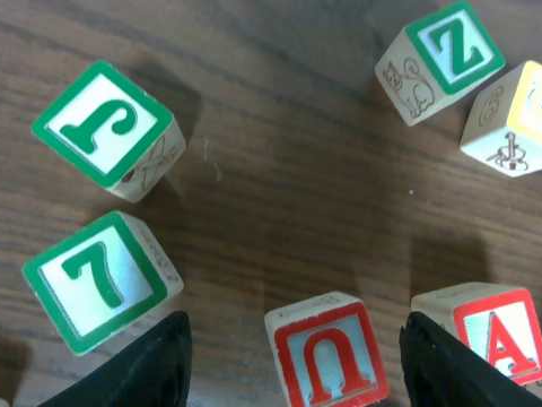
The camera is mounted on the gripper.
In the approach direction, what's the distance between the fingertips and the block @ column 102, row 277?
=> 1.2 cm.
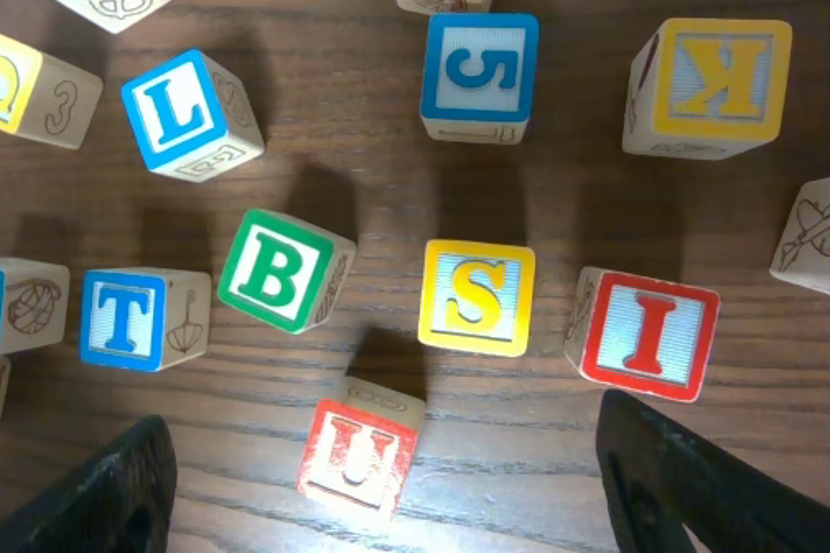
In the approach direction, what's the distance between the fingertips and the blue block @ column 122, row 305?
=> 7.5 cm.
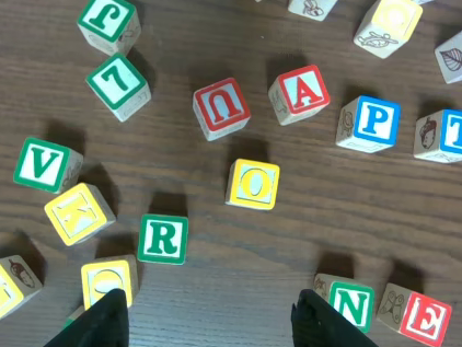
In the approach direction, what's the distance between the fingertips and the yellow block @ column 399, row 12?
=> 20.6 cm.
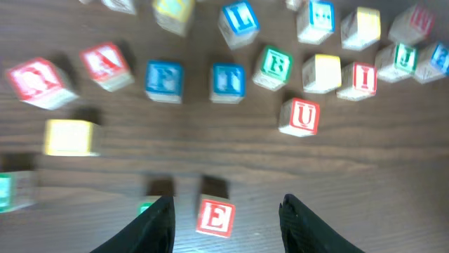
In the approach direction, what's the distance between the fingertips and the yellow block @ column 69, row 133?
=> 9.7 cm.
